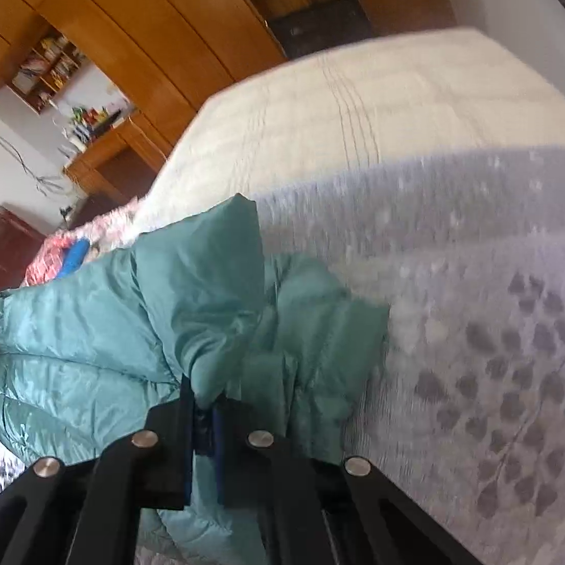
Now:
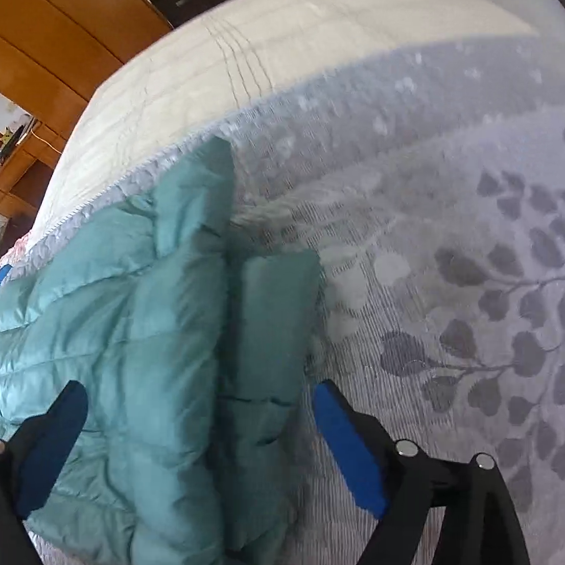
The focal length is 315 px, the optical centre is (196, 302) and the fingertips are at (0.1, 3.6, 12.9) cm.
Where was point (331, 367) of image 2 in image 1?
[383, 385]
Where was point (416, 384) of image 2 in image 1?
[434, 409]
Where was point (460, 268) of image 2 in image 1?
[480, 340]
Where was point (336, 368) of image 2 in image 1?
[386, 387]
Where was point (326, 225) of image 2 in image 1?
[400, 288]
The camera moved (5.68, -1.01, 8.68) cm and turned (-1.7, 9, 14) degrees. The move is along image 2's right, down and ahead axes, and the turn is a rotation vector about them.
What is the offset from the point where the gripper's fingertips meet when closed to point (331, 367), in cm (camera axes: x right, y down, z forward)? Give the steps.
Same point in image 1: (383, 385)
Lens distortion: too large to triangulate
Estimated depth ~ 18.0 cm
Right of the camera ~ 8.3 cm
Down from the camera ~ 4.0 cm
Offset = (right, down, depth) - fingertips = (8.3, 4.0, 18.0) - (0.1, 3.6, 12.9) = (8.2, 0.4, 5.1) cm
Between the fingers? no
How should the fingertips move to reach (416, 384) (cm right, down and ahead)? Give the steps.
Same point in image 1: (434, 409)
Lens distortion: significant, but it mostly cancels in the depth
With the camera's turn undone = (434, 409) rotated by (1.7, -9, -14) degrees = (378, 340)
Parallax in y = 340 - 384 = -44 px
Pixels from centre = 340 - 302 = 38 px
Depth = (focal length * move down - pixels from centre * move ahead) / parallax = (315 * (-1.01) - 38 * 8.68) / (-44) = (-318.15 - 329.84) / (-44) = -647.99 / (-44) = 14.7 cm
Right of the camera ~ 12.9 cm
Down from the camera ~ 4.8 cm
Offset = (right, down, depth) - fingertips = (12.9, 4.8, 14.7) - (0.1, 3.6, 12.9) = (12.8, 1.2, 1.8) cm
Between the fingers? no
